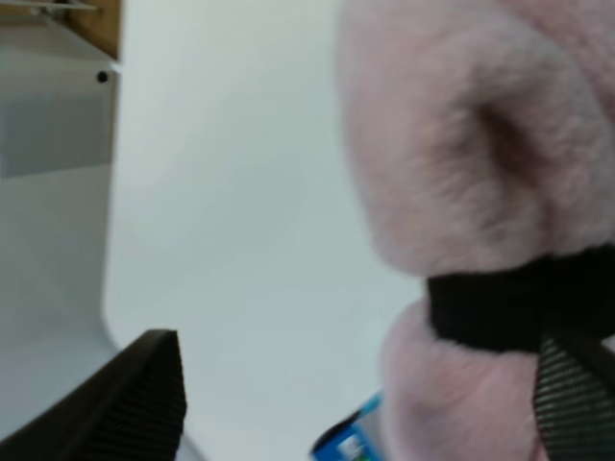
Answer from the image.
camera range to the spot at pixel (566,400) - 97 mm
